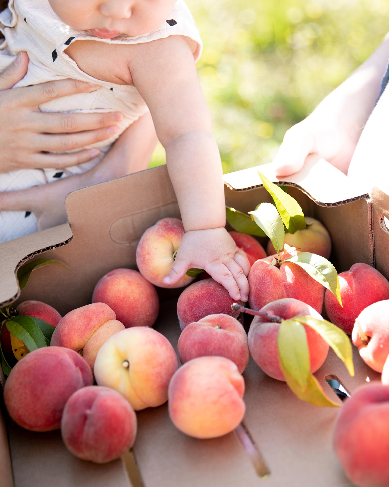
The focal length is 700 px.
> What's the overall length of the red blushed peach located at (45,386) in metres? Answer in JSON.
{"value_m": 0.076}
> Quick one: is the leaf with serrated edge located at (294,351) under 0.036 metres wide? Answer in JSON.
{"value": true}
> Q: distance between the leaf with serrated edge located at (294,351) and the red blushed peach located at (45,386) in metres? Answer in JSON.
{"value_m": 0.207}
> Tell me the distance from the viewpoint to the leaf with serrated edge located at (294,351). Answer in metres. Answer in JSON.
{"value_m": 0.550}
